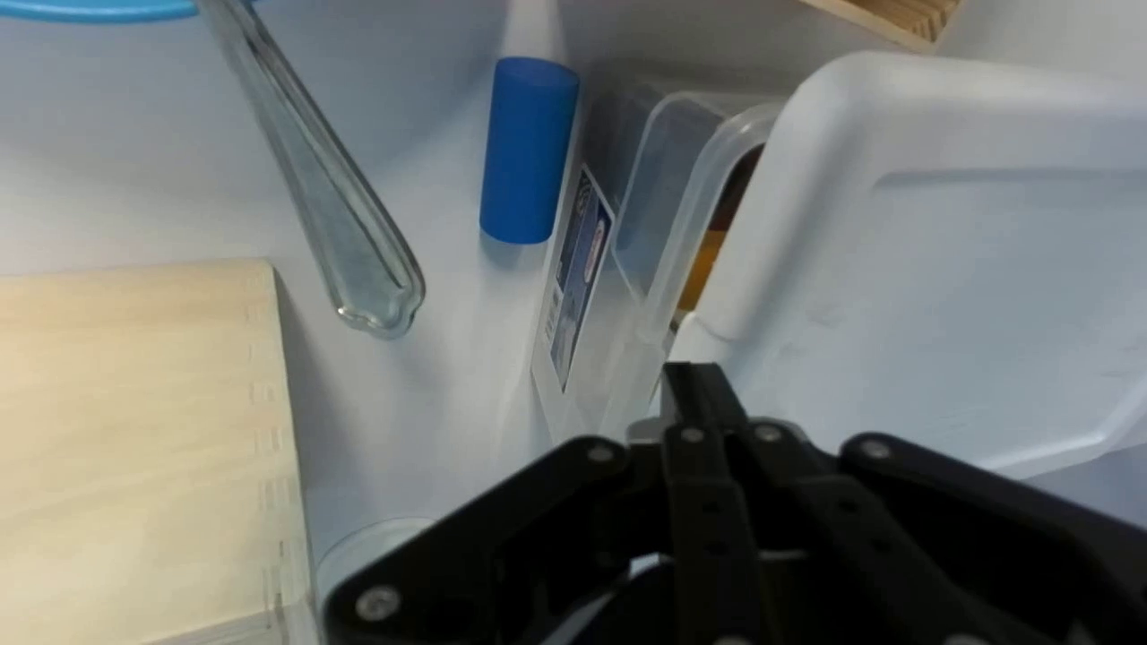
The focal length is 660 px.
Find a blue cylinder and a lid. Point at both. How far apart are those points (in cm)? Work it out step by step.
Blue cylinder: at (535, 83), depth ≈ 22.1 cm
Lid: at (921, 312), depth ≈ 21.6 cm
Difference across the image ≈ 14.9 cm
Depth difference = 22.1 − 21.6 = 0.5 cm
Total distance = √(difference across the image² + depth difference²) = √(14.9² + 0.5²) = 14.9 cm
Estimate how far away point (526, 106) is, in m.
0.23
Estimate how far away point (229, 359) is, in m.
0.20
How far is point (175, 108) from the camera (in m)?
0.21
